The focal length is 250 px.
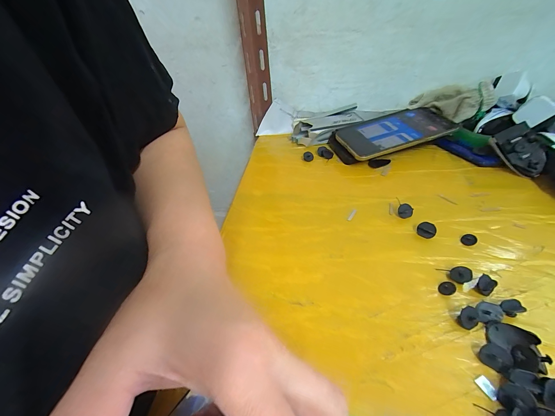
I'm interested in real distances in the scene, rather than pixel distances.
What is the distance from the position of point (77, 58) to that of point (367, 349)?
10.69 inches

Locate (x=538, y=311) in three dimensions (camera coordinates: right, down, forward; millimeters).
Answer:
(211, 84, 204)

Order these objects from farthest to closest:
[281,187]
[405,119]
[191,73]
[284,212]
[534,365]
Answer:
1. [191,73]
2. [405,119]
3. [281,187]
4. [284,212]
5. [534,365]

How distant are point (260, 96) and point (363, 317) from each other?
401 millimetres

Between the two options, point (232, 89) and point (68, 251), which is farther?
point (232, 89)

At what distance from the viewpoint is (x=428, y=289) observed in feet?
0.757

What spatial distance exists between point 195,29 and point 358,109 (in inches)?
12.49

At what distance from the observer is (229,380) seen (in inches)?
3.97

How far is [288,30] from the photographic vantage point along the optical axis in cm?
42.3

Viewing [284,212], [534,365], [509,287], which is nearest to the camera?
[534,365]

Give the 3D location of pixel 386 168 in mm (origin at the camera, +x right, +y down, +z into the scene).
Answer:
(164, -60, 378)

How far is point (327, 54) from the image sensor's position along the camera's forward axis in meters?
0.440

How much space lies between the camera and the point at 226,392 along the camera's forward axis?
9.9 cm

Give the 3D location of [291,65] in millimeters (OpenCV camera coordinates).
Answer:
(24, -250, 444)

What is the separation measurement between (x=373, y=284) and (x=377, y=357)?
64 millimetres

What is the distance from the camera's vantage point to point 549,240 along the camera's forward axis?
0.256 m

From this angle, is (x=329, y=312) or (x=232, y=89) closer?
(x=329, y=312)

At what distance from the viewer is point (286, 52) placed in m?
0.436

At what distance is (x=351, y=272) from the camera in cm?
25.0

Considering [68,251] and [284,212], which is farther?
[284,212]

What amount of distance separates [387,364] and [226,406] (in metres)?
0.142

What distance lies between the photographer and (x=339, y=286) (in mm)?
240

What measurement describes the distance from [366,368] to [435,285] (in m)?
0.102
